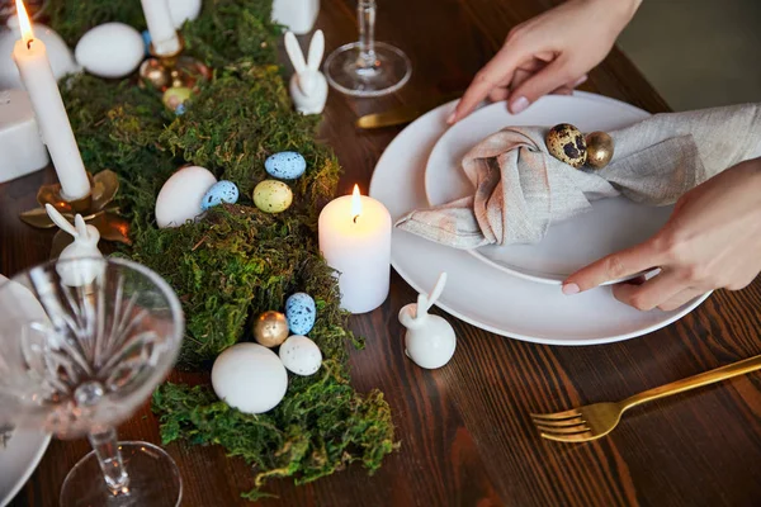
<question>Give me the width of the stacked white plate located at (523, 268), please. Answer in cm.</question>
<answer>It measures about 26.0 centimeters.</answer>
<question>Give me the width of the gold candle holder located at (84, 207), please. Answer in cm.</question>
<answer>It measures about 8.2 centimeters.</answer>
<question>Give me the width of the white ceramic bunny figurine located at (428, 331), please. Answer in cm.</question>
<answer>It measures about 3.5 centimeters.</answer>
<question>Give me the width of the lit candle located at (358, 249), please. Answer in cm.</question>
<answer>It measures about 5.1 centimeters.</answer>
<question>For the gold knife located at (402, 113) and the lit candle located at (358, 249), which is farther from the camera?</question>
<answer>The gold knife is deeper.</answer>
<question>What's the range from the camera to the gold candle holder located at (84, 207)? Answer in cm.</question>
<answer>Its depth is about 95.7 centimeters.</answer>
